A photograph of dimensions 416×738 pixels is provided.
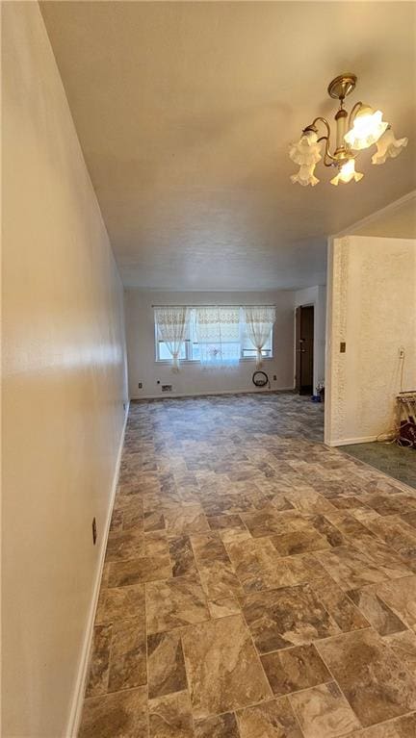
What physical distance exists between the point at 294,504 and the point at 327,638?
104 cm

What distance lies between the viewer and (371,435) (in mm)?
3529

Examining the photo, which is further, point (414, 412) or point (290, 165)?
point (414, 412)

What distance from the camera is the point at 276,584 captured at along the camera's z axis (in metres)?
1.55

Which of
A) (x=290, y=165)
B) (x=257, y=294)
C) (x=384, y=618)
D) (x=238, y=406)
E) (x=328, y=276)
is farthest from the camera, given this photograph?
(x=257, y=294)

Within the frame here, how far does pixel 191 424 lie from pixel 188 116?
144 inches

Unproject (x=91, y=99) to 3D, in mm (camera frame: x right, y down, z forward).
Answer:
(-495, -1141, 1259)

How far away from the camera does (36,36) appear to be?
88cm

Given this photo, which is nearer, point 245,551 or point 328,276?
point 245,551

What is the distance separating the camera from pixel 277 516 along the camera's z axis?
215 cm

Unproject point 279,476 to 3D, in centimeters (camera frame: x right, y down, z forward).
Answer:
(66, 100, 275)

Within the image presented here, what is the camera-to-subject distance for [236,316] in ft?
21.2

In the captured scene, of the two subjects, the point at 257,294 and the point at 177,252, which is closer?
the point at 177,252

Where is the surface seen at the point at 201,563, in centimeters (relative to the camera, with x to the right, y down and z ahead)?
(-4, 112, 172)

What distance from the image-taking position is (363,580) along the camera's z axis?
1.57m

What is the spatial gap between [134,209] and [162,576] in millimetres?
2531

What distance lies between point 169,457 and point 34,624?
260cm

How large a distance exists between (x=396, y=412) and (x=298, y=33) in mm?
3646

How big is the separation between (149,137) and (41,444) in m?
1.56

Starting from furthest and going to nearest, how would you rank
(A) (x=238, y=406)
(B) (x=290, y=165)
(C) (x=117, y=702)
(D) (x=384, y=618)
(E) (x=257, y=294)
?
(E) (x=257, y=294)
(A) (x=238, y=406)
(B) (x=290, y=165)
(D) (x=384, y=618)
(C) (x=117, y=702)

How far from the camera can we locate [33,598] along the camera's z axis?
2.26 feet

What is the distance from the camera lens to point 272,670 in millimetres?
1158

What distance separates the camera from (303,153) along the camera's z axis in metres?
1.28
